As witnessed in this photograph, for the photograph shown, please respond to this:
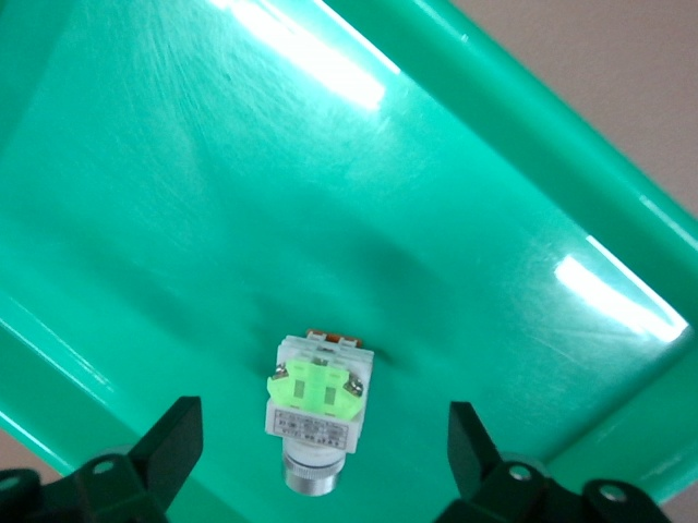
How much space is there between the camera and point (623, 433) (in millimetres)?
168

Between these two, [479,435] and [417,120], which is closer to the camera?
[479,435]

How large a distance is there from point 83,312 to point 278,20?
16.0 cm

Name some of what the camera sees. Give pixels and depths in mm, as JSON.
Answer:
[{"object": "green tray", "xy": [512, 175], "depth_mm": 156}, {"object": "green button", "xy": [314, 405], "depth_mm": 161}]

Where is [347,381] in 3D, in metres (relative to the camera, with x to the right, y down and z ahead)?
(-0.002, 0.044, 0.159)

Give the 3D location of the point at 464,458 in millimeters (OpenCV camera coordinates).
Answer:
(34, 59, 129)

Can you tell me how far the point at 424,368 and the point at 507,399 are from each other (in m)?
0.037

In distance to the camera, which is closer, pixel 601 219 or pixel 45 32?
pixel 601 219

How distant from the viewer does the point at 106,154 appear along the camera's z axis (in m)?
0.179

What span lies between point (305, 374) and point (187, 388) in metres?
0.079

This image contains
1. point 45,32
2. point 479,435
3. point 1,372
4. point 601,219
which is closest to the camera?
point 479,435

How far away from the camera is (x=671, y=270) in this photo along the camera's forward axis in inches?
5.67

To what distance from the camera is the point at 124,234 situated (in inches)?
7.39

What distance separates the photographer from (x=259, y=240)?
7.02 inches

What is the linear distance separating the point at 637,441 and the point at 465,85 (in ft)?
0.492

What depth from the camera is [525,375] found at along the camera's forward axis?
17.6cm

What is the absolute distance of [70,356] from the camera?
0.211 m

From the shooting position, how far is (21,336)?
0.212 m
